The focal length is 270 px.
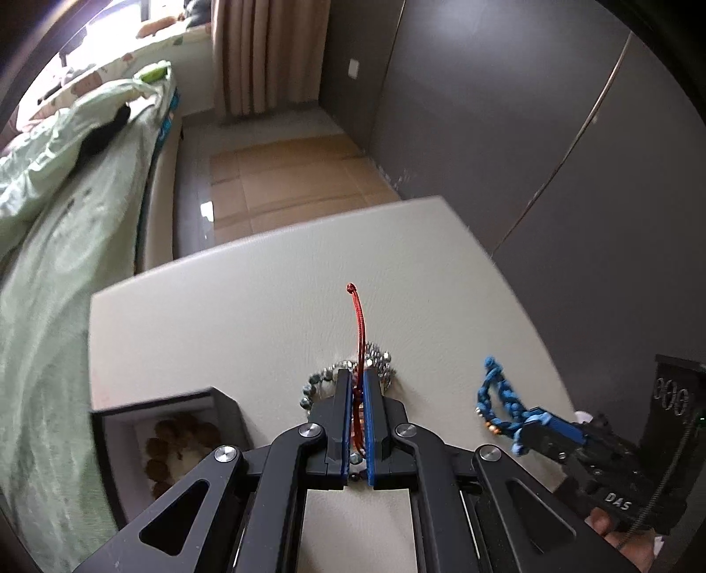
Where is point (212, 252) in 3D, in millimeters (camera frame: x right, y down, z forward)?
(-140, -53, 237)

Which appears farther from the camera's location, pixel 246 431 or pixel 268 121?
pixel 268 121

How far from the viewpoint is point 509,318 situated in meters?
0.25

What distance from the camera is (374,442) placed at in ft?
0.24

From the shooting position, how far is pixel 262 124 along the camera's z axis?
1.16 m

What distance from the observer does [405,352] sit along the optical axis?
8.66 inches

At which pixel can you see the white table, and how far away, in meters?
(247, 309), 0.216 meters

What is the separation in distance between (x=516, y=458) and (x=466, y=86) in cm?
79.9

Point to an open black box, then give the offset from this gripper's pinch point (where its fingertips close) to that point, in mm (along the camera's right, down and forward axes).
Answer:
(168, 437), offset (-129, 56, 9)

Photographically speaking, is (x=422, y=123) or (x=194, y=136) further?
(x=194, y=136)

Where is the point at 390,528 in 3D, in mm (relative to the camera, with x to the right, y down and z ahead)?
(26, 164, 150)

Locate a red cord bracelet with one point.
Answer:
(358,322)

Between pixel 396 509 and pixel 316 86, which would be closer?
pixel 396 509

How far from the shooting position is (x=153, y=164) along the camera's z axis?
1.787 ft

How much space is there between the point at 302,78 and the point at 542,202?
4.519 ft

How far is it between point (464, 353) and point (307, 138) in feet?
4.19

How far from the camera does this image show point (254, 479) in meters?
0.06

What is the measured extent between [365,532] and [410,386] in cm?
12.3

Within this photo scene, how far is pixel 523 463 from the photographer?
179 mm

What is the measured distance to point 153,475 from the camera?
0.417 ft
